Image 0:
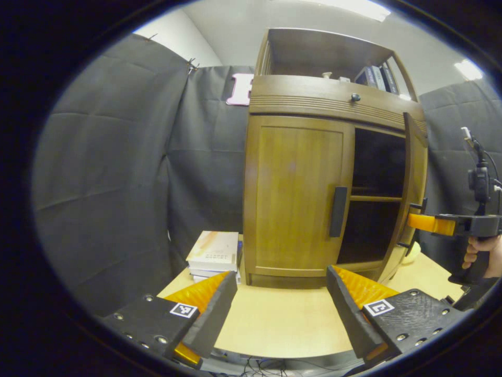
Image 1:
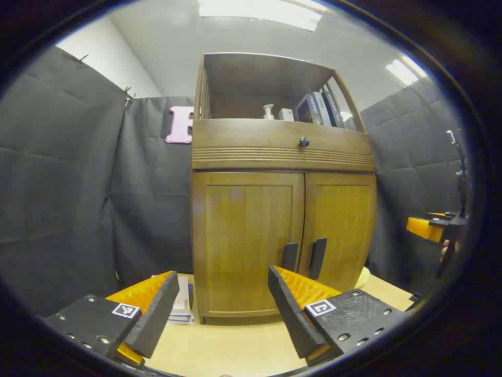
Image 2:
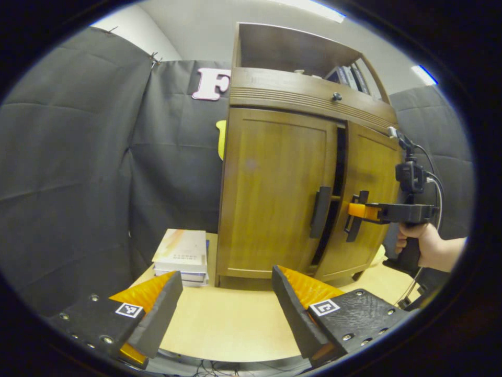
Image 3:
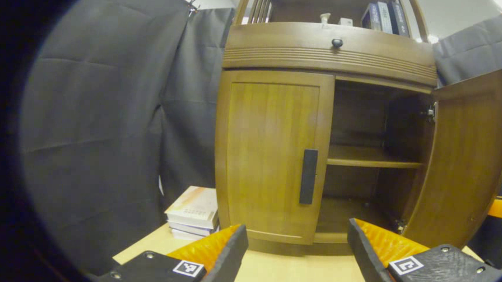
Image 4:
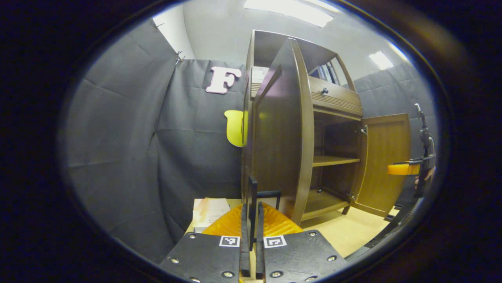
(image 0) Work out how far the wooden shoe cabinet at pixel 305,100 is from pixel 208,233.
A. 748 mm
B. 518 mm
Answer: A
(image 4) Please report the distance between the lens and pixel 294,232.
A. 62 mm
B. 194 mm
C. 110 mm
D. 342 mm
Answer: A
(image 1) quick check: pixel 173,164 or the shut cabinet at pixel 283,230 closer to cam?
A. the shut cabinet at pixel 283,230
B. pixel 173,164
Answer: A
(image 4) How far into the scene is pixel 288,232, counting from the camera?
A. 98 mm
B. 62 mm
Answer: B
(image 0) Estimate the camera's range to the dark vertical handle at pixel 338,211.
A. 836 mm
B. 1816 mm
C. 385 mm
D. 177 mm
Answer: C
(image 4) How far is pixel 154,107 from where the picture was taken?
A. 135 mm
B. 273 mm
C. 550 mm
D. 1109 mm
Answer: B
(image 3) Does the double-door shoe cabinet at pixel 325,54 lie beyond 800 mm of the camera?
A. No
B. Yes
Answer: A
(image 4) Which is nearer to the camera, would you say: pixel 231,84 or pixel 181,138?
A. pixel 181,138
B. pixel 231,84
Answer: A
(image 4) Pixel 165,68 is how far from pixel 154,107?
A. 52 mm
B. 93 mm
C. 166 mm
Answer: C
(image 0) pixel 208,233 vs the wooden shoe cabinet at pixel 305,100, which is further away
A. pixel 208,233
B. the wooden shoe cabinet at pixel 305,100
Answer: A
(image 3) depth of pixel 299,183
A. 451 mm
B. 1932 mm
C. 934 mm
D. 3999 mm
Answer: A
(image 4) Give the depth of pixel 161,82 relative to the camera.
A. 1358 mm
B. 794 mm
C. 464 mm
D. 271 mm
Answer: D
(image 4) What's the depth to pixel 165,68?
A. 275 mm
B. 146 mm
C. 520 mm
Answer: A
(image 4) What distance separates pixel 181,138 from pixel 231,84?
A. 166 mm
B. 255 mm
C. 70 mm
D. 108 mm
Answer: B
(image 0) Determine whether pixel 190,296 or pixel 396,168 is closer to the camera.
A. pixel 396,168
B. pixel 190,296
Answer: B
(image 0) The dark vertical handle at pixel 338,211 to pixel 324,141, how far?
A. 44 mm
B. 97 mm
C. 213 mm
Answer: C
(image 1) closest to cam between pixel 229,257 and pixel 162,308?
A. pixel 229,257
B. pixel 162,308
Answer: B
